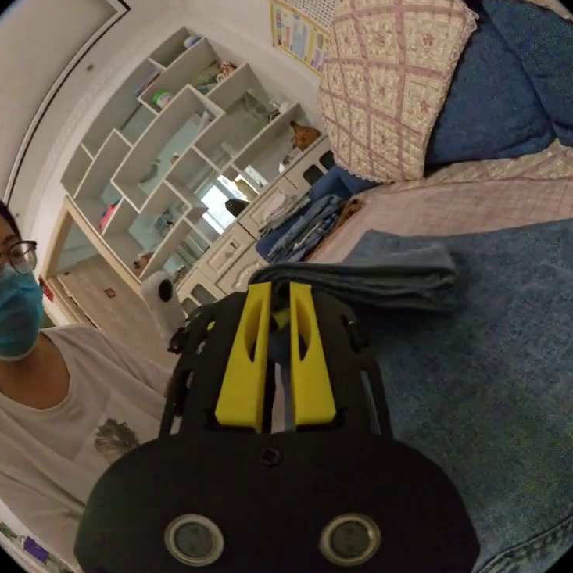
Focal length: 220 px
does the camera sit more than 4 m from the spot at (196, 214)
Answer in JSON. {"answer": false}
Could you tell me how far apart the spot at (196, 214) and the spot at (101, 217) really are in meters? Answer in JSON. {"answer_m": 1.52}
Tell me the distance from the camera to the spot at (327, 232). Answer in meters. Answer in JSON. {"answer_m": 1.19}
